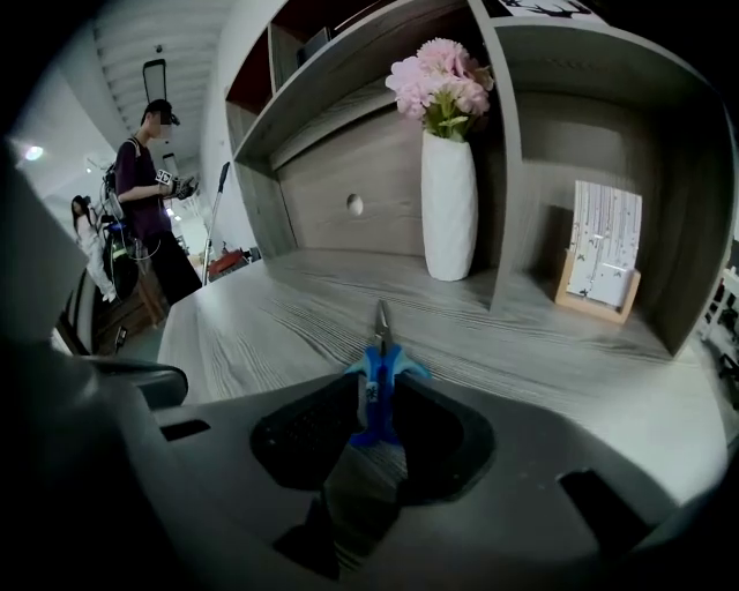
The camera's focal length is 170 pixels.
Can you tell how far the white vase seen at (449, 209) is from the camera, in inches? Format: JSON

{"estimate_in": 7.4}

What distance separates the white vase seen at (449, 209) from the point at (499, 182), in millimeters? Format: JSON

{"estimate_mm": 104}

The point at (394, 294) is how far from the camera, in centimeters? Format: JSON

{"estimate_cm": 22.3}

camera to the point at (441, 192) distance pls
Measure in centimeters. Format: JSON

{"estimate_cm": 18.3}

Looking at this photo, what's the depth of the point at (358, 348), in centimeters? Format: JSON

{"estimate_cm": 15.4}

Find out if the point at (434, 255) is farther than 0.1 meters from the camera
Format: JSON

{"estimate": true}

